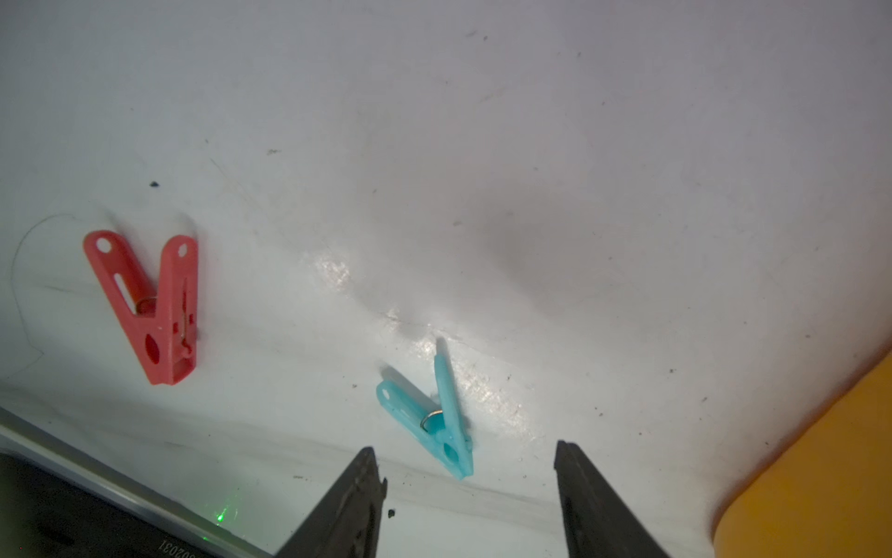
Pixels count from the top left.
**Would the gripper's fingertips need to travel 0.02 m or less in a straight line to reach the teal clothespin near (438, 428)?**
No.

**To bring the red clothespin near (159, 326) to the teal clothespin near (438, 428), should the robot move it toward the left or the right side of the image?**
right

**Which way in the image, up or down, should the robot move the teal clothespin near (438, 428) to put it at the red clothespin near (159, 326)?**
up

